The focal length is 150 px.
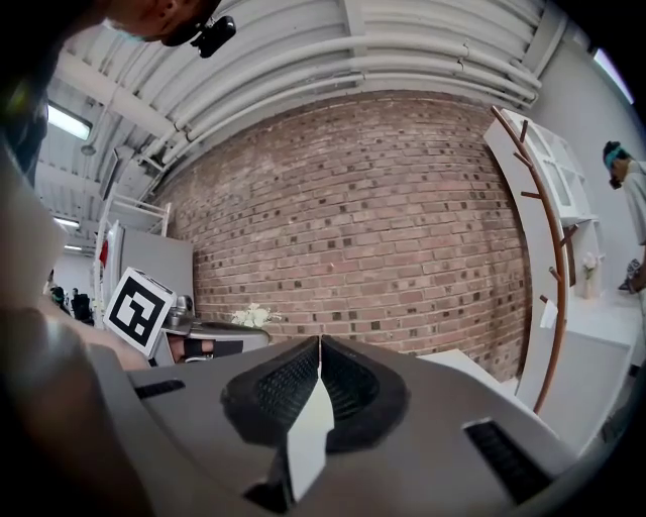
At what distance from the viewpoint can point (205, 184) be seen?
3.416ft

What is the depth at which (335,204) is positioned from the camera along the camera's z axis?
2.476ft

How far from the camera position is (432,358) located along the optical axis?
1.711 feet

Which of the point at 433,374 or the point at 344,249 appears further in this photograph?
the point at 344,249

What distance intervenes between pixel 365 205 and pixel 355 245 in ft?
0.699

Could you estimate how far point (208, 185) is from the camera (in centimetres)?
102.7

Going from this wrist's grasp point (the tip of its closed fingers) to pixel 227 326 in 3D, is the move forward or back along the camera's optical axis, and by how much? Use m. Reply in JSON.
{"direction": "forward", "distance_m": 0.067}

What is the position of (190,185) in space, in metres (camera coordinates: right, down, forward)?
(-1.281, -0.732, 1.114)

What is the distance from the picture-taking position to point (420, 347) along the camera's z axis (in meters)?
0.588

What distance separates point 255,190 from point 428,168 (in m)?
1.033

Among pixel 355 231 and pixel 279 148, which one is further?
pixel 279 148

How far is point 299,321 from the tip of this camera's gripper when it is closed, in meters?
0.689

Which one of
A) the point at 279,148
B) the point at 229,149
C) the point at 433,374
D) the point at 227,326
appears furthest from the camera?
the point at 229,149

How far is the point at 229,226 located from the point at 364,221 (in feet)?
2.764

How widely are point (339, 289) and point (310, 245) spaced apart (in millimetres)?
259

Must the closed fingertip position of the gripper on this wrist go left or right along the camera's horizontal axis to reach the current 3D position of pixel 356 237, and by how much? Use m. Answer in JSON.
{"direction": "right", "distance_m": 0.172}

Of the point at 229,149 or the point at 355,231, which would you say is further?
the point at 229,149

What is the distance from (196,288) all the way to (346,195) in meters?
1.211

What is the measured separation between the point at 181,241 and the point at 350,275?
3.644ft

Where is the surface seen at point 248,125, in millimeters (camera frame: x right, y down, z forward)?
(-651, -1198, 1010)

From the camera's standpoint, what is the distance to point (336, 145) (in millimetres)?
791

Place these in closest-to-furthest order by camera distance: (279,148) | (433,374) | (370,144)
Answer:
(433,374), (370,144), (279,148)

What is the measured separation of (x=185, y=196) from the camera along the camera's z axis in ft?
3.649

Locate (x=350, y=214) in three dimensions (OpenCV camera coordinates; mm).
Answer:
(141, -229, 732)

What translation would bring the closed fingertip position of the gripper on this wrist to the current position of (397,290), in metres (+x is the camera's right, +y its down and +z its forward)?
(0.349, 0.083, 0.541)

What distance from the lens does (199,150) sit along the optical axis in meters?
1.161

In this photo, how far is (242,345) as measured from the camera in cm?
15.6
